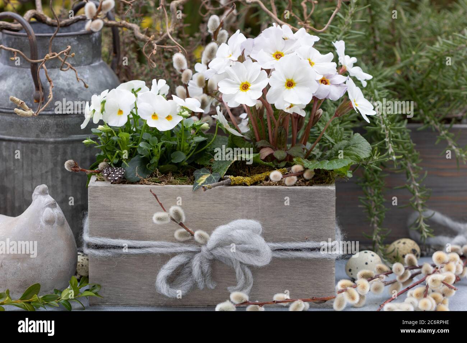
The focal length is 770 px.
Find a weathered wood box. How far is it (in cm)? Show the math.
Position in the image: (209, 215)
Opposite edges: (90, 234), (333, 236)
Apparent size = sqrt((333 - 90)^2 + (236 - 234)^2) = 243 px
Real size ≈ 20.3 cm
Distance from the camera = focal length * real size / apparent size = 770 * 20.3 / 243 = 64.3 cm
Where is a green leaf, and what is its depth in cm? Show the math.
Position in the image: (324, 163)
Opposite edges: (294, 161), (352, 164)
Apparent size = sqrt((352 - 294)^2 + (164 - 161)^2) = 58 px
Real size ≈ 4.9 cm
Distance from the camera = focal length * real size / apparent size = 770 * 4.9 / 58 = 65.1 cm
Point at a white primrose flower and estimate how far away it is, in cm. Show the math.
Position in the image: (292, 82)
Opposite edges: (274, 104), (308, 62)
Apparent size = sqrt((308 - 274)^2 + (104 - 62)^2) = 54 px
Real size ≈ 4.4 cm
Distance from the camera = focal length * real size / apparent size = 770 * 4.4 / 54 = 62.7 cm
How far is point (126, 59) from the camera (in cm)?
81.4
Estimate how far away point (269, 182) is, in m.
0.652
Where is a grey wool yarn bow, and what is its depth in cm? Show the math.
Position in the image: (200, 258)
Opposite edges: (84, 252), (334, 254)
Apparent size = sqrt((334 - 84)^2 + (254 - 252)^2) = 250 px
Real size ≈ 20.9 cm
Distance from the camera = focal length * real size / apparent size = 770 * 20.9 / 250 = 64.4 cm
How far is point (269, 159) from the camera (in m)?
0.680
